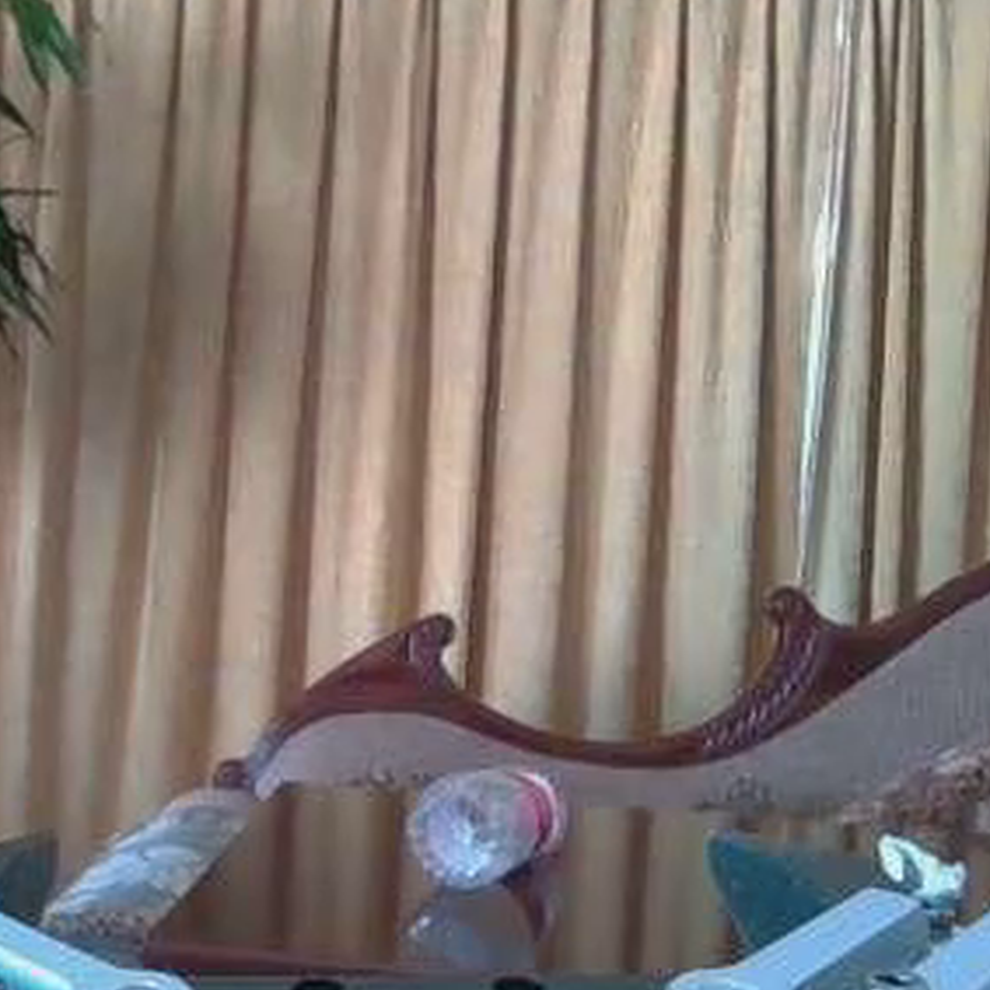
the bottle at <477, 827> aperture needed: 6.0 cm
